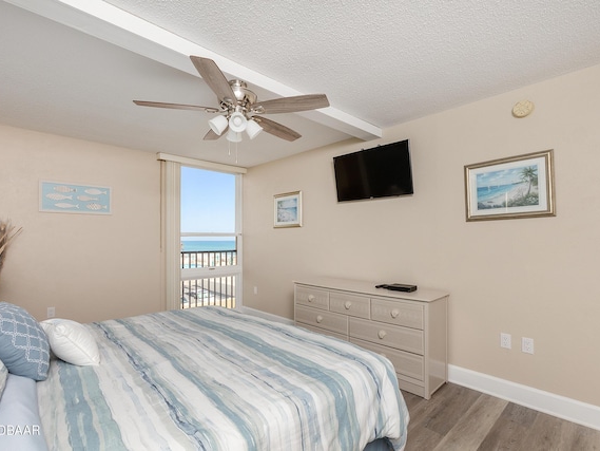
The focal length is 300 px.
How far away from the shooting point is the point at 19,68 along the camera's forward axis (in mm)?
2011

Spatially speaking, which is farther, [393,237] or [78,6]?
[393,237]

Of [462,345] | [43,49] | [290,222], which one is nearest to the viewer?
[43,49]

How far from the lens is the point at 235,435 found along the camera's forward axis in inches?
40.1

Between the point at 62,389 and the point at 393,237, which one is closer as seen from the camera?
the point at 62,389

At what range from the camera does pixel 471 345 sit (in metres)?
2.65

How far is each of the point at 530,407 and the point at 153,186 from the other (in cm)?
461

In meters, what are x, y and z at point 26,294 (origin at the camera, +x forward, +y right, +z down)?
(3.20, -2.96, 0.74)

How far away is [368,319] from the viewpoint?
280cm

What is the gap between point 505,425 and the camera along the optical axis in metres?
2.11

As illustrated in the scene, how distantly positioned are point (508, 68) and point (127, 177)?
4.15 m

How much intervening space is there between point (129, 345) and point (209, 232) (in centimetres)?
307

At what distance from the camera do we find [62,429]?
1.00 m

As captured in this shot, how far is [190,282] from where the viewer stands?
15.5 ft

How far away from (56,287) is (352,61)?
12.6 feet

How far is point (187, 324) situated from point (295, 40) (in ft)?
6.64

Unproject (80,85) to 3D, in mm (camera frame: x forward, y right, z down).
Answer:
(2233, -1650, -1053)

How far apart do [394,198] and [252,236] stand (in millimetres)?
2518

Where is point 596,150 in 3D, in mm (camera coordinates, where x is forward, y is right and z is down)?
(2122, 2017, -510)

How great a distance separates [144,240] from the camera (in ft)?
13.3

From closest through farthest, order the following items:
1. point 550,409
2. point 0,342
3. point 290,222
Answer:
point 0,342 < point 550,409 < point 290,222

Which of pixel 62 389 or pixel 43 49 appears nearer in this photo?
pixel 62 389

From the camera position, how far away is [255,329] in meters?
2.08
